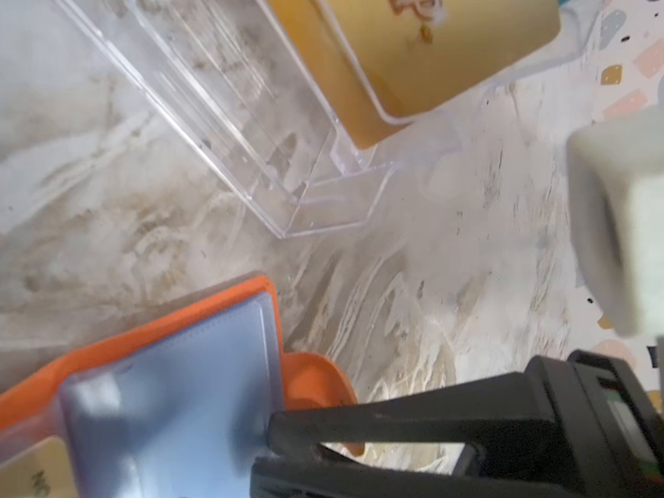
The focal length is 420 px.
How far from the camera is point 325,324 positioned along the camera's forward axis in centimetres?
17.2

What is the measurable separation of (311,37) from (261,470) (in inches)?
4.40

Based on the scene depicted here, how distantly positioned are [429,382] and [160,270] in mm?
191

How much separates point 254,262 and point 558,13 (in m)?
0.098

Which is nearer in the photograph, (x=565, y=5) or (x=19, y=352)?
(x=19, y=352)

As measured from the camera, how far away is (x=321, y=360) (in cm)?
15.7

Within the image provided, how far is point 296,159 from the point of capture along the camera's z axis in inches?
6.04

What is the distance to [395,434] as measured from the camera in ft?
0.416

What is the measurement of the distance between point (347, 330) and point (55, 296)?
0.404 feet

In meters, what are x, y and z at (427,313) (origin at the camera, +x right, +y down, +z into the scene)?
(0.049, 0.035, 0.248)

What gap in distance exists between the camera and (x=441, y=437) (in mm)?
126

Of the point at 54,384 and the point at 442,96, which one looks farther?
the point at 442,96

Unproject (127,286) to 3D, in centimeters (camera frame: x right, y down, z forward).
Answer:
(-5.4, 0.9, 10.2)

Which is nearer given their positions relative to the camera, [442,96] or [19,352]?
[19,352]

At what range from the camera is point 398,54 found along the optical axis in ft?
0.393

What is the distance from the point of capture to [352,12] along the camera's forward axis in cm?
11.1

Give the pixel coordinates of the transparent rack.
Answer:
(200, 85)

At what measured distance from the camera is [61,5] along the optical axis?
8.8cm
